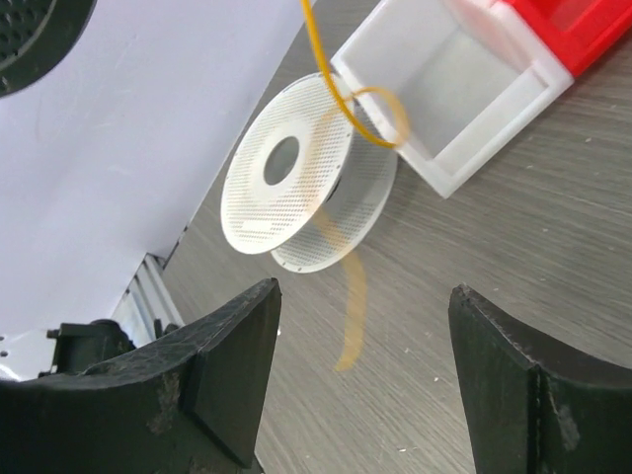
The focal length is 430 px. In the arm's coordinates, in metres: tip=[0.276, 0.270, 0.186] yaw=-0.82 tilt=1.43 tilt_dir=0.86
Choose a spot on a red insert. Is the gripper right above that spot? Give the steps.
Red insert: at (578, 25)
Where the gripper would land: (537, 377)
Gap right in the image ≈ 0.091 m
Gap up in the image ≈ 0.204 m
Image right, in the arm's axes = (cos(yaw), sin(yaw)) = (cos(-0.82), sin(-0.82)) = (0.682, -0.731)
Image up, in the arm's axes = (-sin(yaw), cos(yaw)) = (0.731, 0.682)
Move = gap right × image right + gap up × image up = 0.091 × (0.682, -0.731) + 0.204 × (0.731, 0.682) = (0.211, 0.073) m
New position = tip + move = (0.276, 0.270) + (0.211, 0.073) = (0.487, 0.343) m
Length of the move = √(0.211² + 0.073²) = 0.223 m
Lined up (within 0.02 m)? 0.223 ≥ 0.02, so no
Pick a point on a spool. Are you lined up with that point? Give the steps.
Spool: at (304, 163)
Where the gripper would land: (537, 377)
Gap right in the image ≈ -0.151 m
Gap up in the image ≈ 0.204 m
Image right, in the arm's axes = (cos(yaw), sin(yaw)) = (cos(-0.82), sin(-0.82)) = (0.682, -0.731)
Image up, in the arm's axes = (-sin(yaw), cos(yaw)) = (0.731, 0.682)
Move = gap right × image right + gap up × image up = -0.151 × (0.682, -0.731) + 0.204 × (0.731, 0.682) = (0.046, 0.250) m
New position = tip + move = (0.276, 0.270) + (0.046, 0.250) = (0.322, 0.520) m
Length of the move = √(0.046² + 0.250²) = 0.254 m
Lined up (within 0.02 m)? 0.254 ≥ 0.02, so no
